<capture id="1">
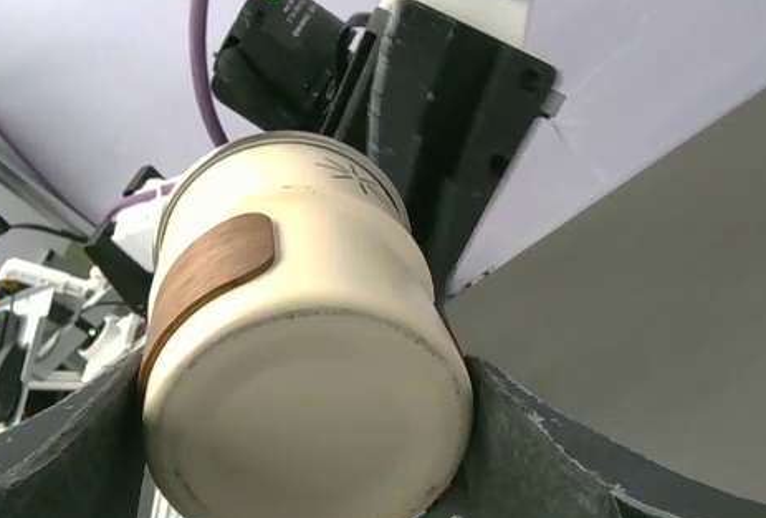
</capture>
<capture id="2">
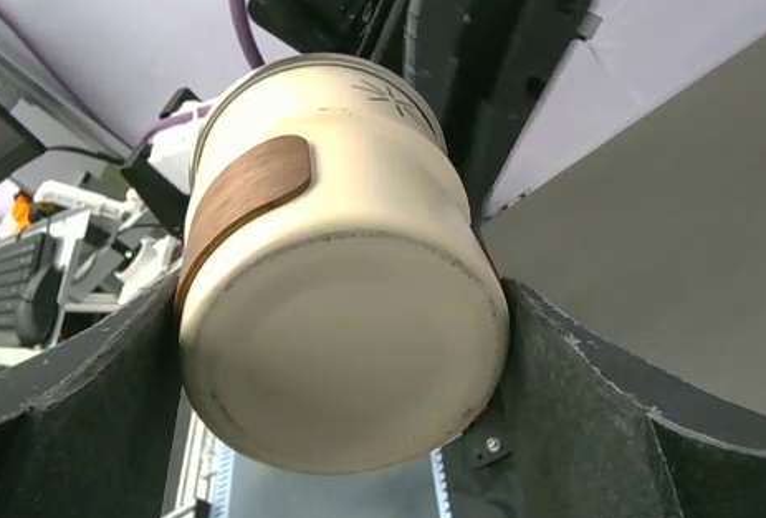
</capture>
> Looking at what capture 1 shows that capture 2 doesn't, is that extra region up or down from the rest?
Up
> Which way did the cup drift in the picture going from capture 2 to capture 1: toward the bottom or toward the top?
Toward the bottom
